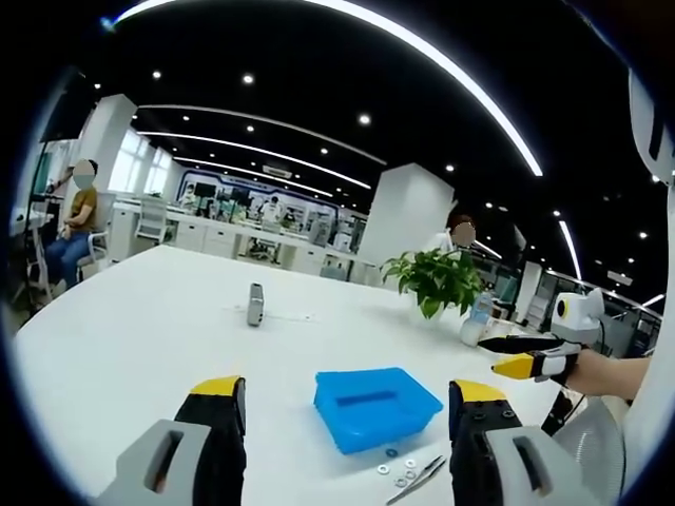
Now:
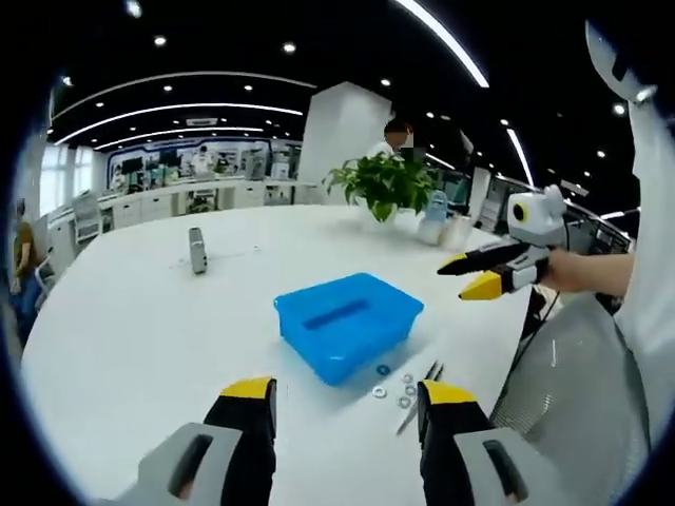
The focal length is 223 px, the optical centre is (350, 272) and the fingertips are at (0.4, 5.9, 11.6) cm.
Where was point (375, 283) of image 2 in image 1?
[407, 379]
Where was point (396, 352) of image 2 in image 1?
[406, 441]
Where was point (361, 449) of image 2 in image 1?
out of view
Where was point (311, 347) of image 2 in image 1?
[337, 419]
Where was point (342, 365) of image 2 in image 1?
[358, 440]
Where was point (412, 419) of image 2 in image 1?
[403, 497]
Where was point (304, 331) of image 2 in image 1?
[334, 405]
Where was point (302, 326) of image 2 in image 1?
[334, 401]
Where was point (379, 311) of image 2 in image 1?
[403, 403]
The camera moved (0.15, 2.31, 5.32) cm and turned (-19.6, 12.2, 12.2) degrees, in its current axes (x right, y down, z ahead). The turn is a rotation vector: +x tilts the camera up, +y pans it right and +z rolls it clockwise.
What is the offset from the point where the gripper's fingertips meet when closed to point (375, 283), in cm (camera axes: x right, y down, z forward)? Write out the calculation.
Match in image 1: (407, 379)
Lens distortion: too large to triangulate
Estimated depth: about 34.8 cm
Right of the camera: about 4.0 cm
Down from the camera: about 1.6 cm
Offset = (right, down, depth) - fingertips = (4.0, 1.6, 34.8) - (0.4, 5.9, 11.6) = (3.6, -4.3, 23.2) cm
Is that point where the fingertips would close? no
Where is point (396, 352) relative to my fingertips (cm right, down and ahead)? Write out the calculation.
Match in image 1: (406, 441)
Lens distortion: too large to triangulate
Estimated depth: about 27.7 cm
Right of the camera: about 6.1 cm
Down from the camera: about 10.5 cm
Offset = (right, down, depth) - fingertips = (6.1, 10.5, 27.7) - (0.4, 5.9, 11.6) = (5.7, 4.6, 16.1) cm
Is that point where the fingertips would close? no
